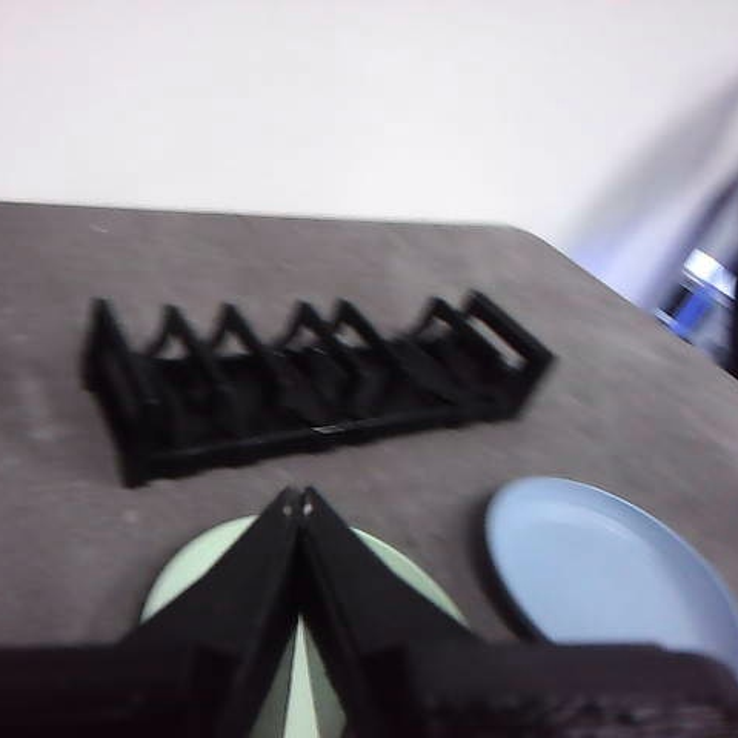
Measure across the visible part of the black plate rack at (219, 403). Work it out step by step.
True size ≈ 40.1 cm
Opposite edges: (93, 393), (537, 384)
Size in the image = √((537 − 93)² + (393 − 384)²) = 444 px
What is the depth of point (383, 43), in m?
0.832
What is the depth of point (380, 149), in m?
0.939
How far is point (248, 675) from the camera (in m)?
0.080
